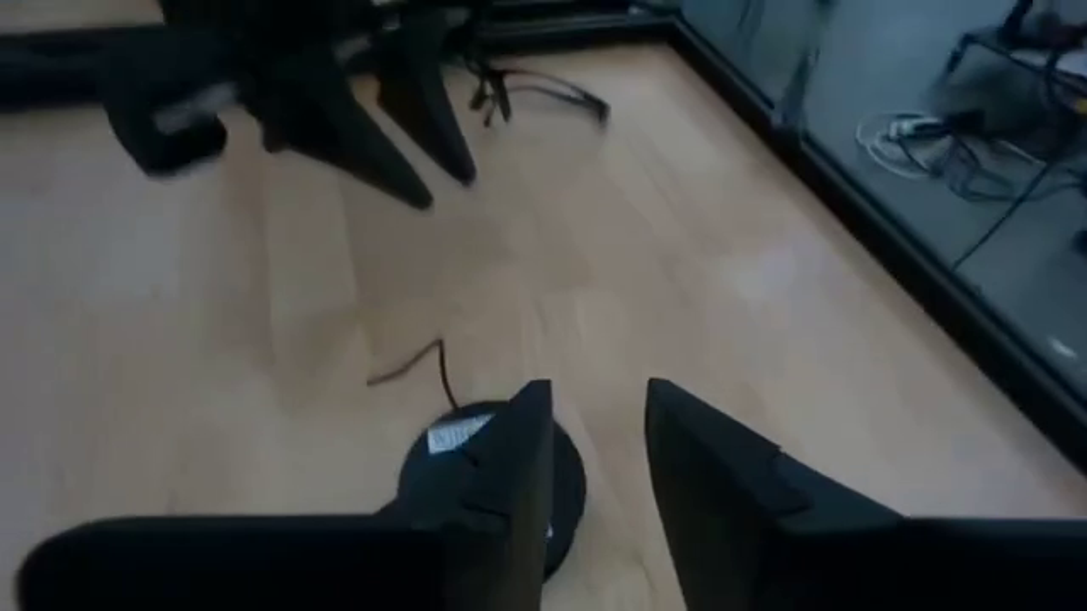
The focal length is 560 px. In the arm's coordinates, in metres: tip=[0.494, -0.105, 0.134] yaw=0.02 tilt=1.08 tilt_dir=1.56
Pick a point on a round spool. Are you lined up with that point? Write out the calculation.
Round spool: at (568, 489)
Spot straight below the gripper: (549, 592)
Gap right in the image ≈ 0.005 m
Gap up in the image ≈ 0.026 m
Image right, in the arm's axes = (cos(yaw), sin(yaw)) = (cos(0.02), sin(0.02)) = (1.000, 0.020)
Image up, in the arm's axes = (-sin(yaw), cos(yaw)) = (-0.020, 1.000)
Move = gap right × image right + gap up × image up = 0.005 × (1.000, 0.020) + 0.026 × (-0.020, 1.000) = (0.004, 0.026) m
New position = tip + move = (0.494, -0.105) + (0.004, 0.026) = (0.498, -0.079) m
Length of the move = √(0.004² + 0.026²) = 0.026 m
Lined up (within 0.02 m)? 0.026 ≥ 0.02, so no
